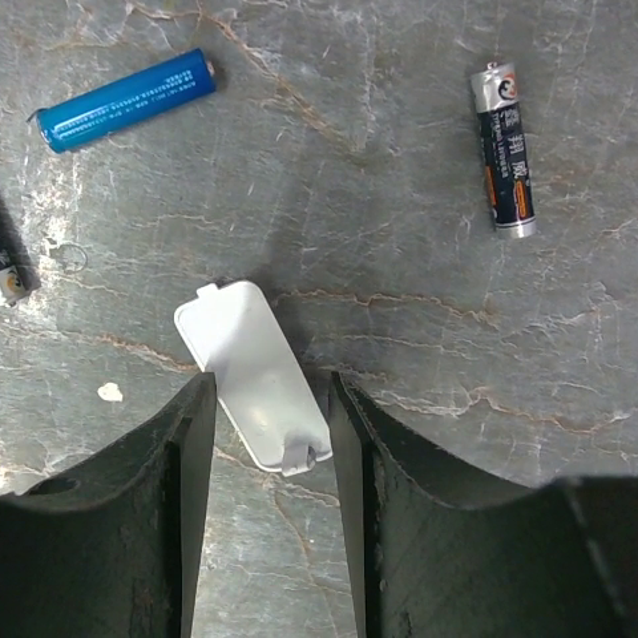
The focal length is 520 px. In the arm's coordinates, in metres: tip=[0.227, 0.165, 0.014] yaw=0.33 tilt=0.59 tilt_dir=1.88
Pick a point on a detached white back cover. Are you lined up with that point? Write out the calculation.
Detached white back cover: at (231, 332)
Going straight down, the gripper lands at: (270, 383)
Offset right in the picture: about -0.011 m
Offset up in the picture: about 0.015 m
Picture right, in the arm's axes = (cos(yaw), sin(yaw)) = (cos(0.33), sin(0.33)) = (0.946, 0.324)
Picture up, in the arm's axes = (-sin(yaw), cos(yaw)) = (-0.324, 0.946)
Move = offset right * picture right + offset up * picture up = -0.011 * (0.946, 0.324) + 0.015 * (-0.324, 0.946) = (-0.015, 0.011) m
Goal = tip + move = (0.227, 0.165) + (-0.015, 0.011) = (0.212, 0.176) m
Length of the move = sqrt((-0.015)^2 + 0.011^2) = 0.019 m
Lined up (within 0.02 m)? 0.019 < 0.02, so yes
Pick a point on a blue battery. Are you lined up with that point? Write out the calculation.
Blue battery: at (164, 87)
Going straight down, the gripper lands at: (270, 383)
Offset right in the picture: about -0.024 m
Offset up in the picture: about 0.078 m
Picture right, in the arm's axes = (cos(yaw), sin(yaw)) = (cos(0.33), sin(0.33)) = (0.946, 0.324)
Picture up, in the arm's axes = (-sin(yaw), cos(yaw)) = (-0.324, 0.946)
Move = offset right * picture right + offset up * picture up = -0.024 * (0.946, 0.324) + 0.078 * (-0.324, 0.946) = (-0.048, 0.066) m
Goal = tip + move = (0.227, 0.165) + (-0.048, 0.066) = (0.179, 0.231) m
Length of the move = sqrt((-0.048)^2 + 0.066^2) = 0.082 m
Lined up (within 0.02 m)? 0.082 >= 0.02, so no
